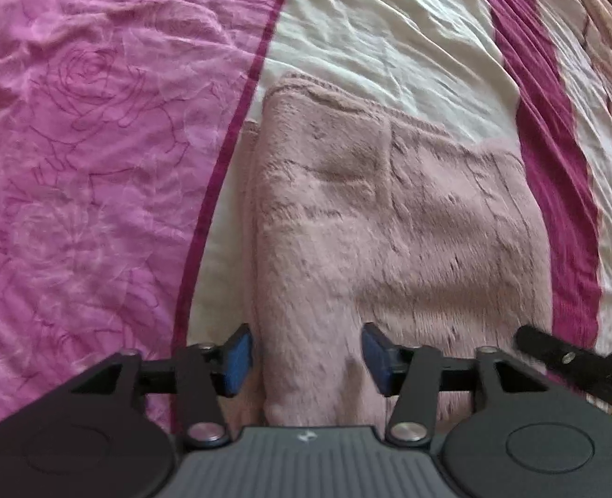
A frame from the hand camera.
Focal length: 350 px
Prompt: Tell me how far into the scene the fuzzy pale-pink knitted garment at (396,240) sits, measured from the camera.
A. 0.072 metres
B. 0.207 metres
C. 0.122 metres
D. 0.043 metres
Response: B

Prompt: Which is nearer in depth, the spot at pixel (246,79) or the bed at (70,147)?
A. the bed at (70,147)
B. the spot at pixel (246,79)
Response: A

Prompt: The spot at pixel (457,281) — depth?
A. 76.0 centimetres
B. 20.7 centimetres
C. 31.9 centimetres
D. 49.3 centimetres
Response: B

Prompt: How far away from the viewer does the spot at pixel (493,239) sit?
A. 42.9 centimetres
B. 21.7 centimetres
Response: B

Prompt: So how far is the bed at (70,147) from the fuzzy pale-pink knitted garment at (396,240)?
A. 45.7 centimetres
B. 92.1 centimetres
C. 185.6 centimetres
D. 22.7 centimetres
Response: D

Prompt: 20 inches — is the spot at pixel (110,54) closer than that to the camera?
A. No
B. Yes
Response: B

